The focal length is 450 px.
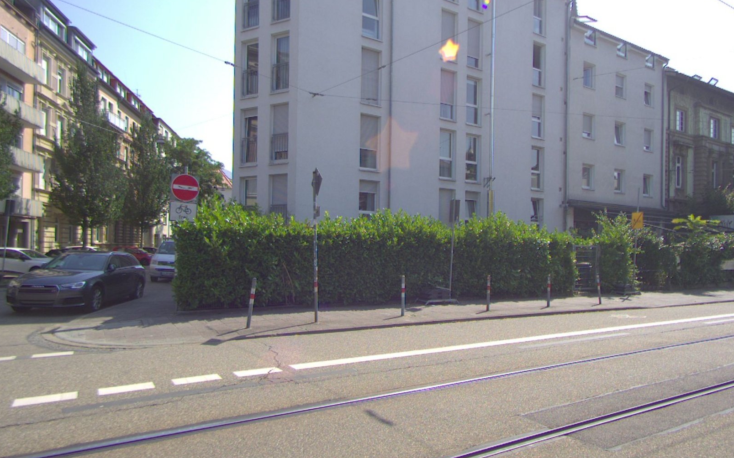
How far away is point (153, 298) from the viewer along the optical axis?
487 inches

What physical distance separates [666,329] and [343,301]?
6.96 m

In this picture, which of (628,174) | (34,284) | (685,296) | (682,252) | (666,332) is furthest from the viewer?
(628,174)

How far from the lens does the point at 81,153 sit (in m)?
27.4

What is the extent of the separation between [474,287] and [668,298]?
7.40m

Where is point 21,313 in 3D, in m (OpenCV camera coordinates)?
(-7.62, 1.79, 9.67)

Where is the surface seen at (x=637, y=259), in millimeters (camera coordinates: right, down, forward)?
(12551, 1392, 21177)

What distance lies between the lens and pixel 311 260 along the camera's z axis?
9.06 metres

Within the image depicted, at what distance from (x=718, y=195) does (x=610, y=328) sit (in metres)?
25.8

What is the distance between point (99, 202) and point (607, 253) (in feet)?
95.7

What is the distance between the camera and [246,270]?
33.6ft

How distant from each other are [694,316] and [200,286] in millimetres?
11239

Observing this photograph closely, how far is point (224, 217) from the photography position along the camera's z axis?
10748mm

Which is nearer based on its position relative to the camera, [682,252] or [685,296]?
[685,296]

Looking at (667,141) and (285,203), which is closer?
(285,203)

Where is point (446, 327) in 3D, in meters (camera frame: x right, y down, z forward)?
(1.55, 1.87, 8.85)

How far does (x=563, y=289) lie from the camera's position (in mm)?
16372

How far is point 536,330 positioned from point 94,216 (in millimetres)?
28950

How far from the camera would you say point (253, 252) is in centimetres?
1042

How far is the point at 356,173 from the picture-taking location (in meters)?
18.8

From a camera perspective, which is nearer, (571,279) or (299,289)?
(299,289)

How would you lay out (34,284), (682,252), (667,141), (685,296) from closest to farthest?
(34,284) → (685,296) → (682,252) → (667,141)

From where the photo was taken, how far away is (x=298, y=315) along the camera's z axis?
9.40 meters
